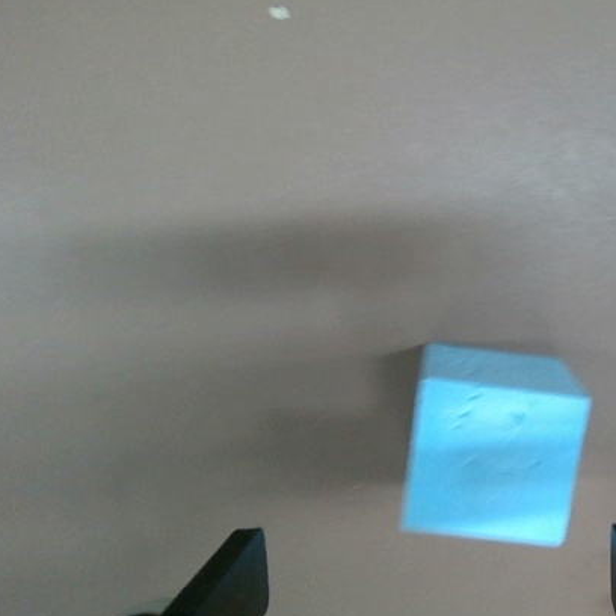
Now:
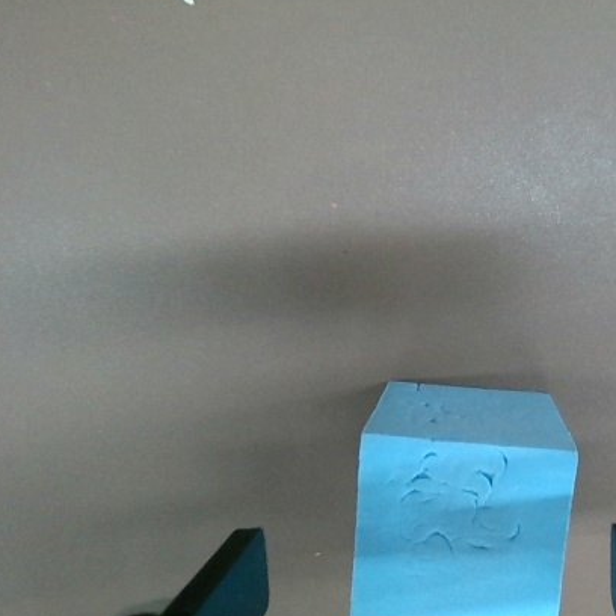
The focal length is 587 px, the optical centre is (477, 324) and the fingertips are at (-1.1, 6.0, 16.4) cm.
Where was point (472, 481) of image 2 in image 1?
[506, 420]
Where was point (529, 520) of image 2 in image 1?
[547, 452]
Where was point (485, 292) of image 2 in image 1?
[509, 273]
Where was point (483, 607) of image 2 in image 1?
[507, 519]
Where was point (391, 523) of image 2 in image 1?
[441, 450]
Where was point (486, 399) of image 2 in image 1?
[509, 360]
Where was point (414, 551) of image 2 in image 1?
[457, 473]
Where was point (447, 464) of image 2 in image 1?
[487, 405]
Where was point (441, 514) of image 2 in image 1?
[480, 444]
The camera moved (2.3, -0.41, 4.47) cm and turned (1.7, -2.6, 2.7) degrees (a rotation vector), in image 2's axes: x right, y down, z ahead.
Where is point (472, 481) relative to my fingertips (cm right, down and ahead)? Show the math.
In image 1: (506, 420)
Lens distortion: small
With the camera's turn undone = (506, 420) rotated by (-1.7, 2.6, -2.7) degrees = (538, 436)
Parallax in x = 538 - 472 = 66 px
Pixels from centre = 538 - 477 = 61 px
Depth = (focal length · move right - pixels from centre · move ahead) / parallax = (587 · 2.3 - 61 · 4.47) / 66 = (1350.1 - 272.67) / 66 = 1077.43 / 66 = 16.3 cm
Right of the camera = (x - centre x) · depth / focal length = (472 - 477) · 16.3 / 587 = -0.1 cm
Down from the camera = (y - centre y) · depth / focal length = (481 - 324) · 16.3 / 587 = 4.4 cm
Offset = (right, down, depth) - fingertips = (-0.1, 4.4, 16.3) - (-1.1, 6.0, 16.4) = (1.0, -1.6, -0.1) cm
Between the fingers? maybe
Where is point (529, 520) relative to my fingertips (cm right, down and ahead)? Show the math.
In image 1: (547, 452)
Lens distortion: small
With the camera's turn undone = (547, 452) rotated by (-1.7, 2.6, -2.7) degrees = (581, 467)
Parallax in y = 467 - 520 = -53 px
Pixels from centre = 467 - 324 = 143 px
Depth = (focal length · move down - pixels from centre · move ahead) / parallax = (587 · (-0.41) - 143 · 4.47) / (-53) = (-240.67 - 639.21) / (-53) = -879.88 / (-53) = 16.6 cm
Right of the camera = (x - centre x) · depth / focal length = (529 - 477) · 16.6 / 587 = 1.5 cm
Down from the camera = (y - centre y) · depth / focal length = (520 - 324) · 16.6 / 587 = 5.5 cm
Offset = (right, down, depth) - fingertips = (1.5, 5.5, 16.6) - (-1.1, 6.0, 16.4) = (2.6, -0.5, 0.2) cm
Between the fingers? maybe
